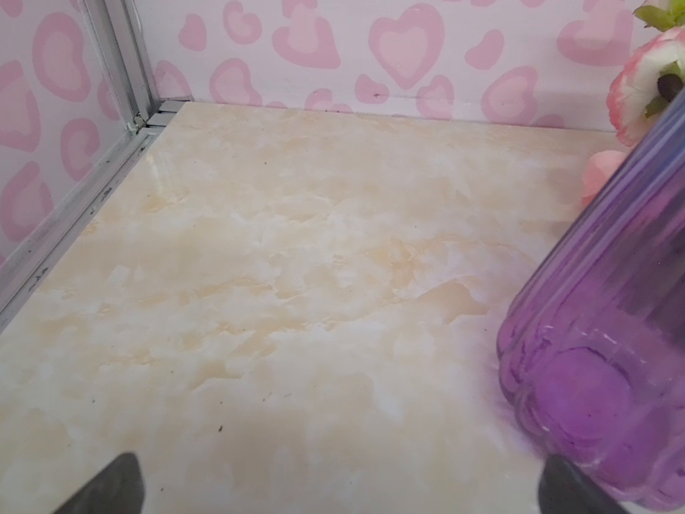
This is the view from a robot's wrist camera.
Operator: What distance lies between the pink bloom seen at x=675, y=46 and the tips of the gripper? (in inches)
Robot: 14 in
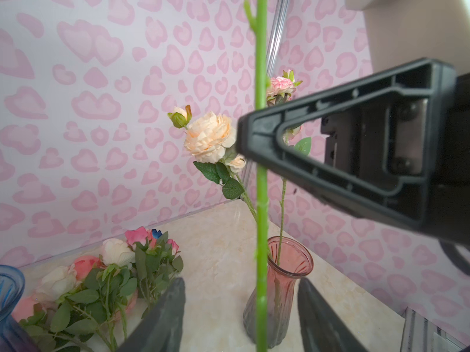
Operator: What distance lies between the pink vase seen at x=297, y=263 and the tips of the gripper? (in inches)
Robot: 14 in
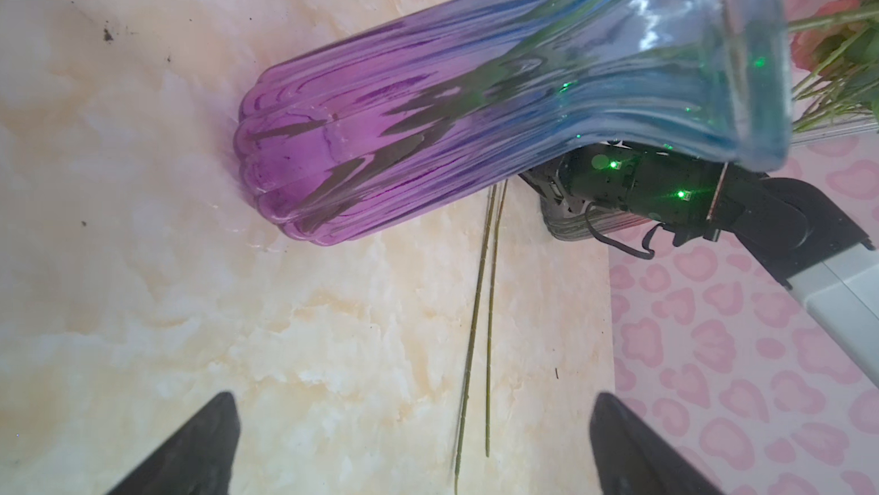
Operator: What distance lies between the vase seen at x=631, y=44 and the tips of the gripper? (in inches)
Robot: 4 in
